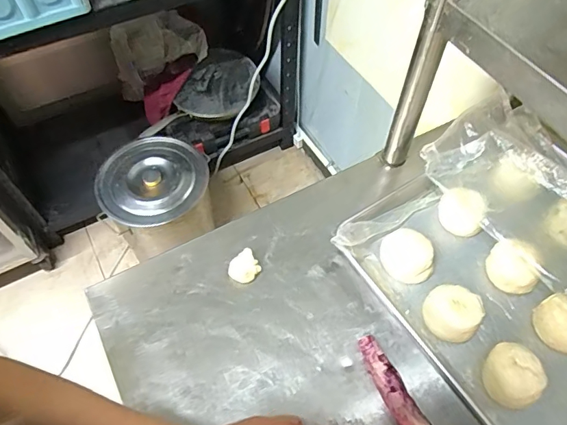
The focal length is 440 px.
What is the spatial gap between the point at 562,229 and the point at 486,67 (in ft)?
0.933

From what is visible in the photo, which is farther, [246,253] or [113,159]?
[113,159]

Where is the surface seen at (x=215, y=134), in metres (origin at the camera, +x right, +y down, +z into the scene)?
(-0.255, -0.290, 1.659)

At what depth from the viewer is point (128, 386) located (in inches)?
21.78

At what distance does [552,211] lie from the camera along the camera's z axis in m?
0.649

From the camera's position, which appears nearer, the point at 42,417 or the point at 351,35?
the point at 42,417

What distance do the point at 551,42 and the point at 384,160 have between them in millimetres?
321

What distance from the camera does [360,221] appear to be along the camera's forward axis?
62.6cm

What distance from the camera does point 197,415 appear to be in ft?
1.734

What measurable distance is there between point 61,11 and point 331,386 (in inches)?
39.95

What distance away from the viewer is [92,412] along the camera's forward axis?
15.59 inches

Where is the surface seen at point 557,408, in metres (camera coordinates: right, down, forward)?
(0.333, 0.238, 0.539)

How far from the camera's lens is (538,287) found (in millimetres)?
616

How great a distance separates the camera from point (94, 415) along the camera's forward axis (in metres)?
0.395

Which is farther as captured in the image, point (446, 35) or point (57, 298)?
point (57, 298)

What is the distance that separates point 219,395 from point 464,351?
0.317 m

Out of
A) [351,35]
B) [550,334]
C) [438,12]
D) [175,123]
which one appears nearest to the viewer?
[438,12]

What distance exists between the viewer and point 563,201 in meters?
0.646

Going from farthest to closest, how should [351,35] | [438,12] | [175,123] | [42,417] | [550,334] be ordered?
[175,123] → [351,35] → [550,334] → [438,12] → [42,417]

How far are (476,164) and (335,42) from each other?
851mm

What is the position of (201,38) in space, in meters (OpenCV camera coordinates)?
(-0.296, -0.631, 1.608)

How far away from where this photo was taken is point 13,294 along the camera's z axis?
5.208 feet

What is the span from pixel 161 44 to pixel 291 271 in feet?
4.303
